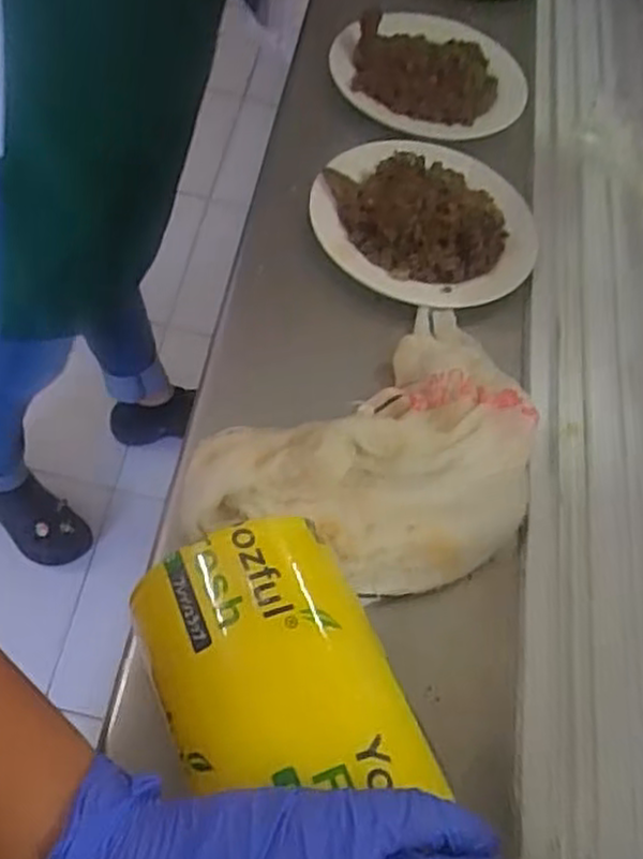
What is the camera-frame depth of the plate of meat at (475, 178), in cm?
53.0
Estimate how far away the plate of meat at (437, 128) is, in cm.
62.3
